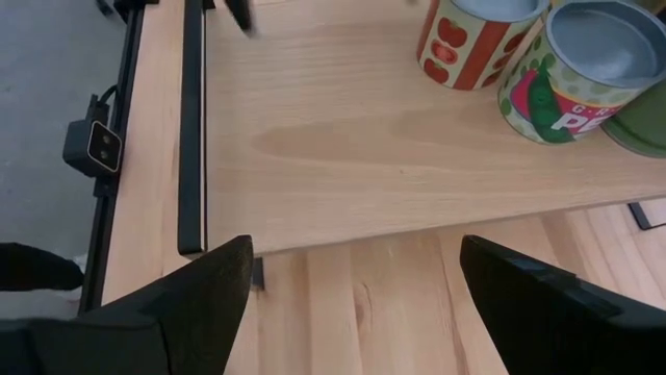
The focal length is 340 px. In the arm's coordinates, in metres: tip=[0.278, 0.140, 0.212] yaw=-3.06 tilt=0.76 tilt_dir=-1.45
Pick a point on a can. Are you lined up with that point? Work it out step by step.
Can: at (593, 61)
Spot straight below the gripper: (349, 303)
Error right in the picture: about 0.126 m
Error up in the picture: about 0.106 m
Picture right, in the arm's axes = (cos(yaw), sin(yaw)) = (cos(-3.06), sin(-3.06)) = (-0.997, -0.082)
Picture up, in the arm's axes = (-sin(yaw), cos(yaw)) = (0.082, -0.997)
Move = error right * picture right + error up * picture up = 0.126 * (-0.997, -0.082) + 0.106 * (0.082, -0.997) = (-0.117, -0.116) m
Goal = tip + move = (0.278, 0.140) + (-0.117, -0.116) = (0.161, 0.024) m
Distance to move = sqrt((-0.117)^2 + (-0.116)^2) = 0.165 m
Lined up (within 0.02 m)? 0.165 >= 0.02, so no
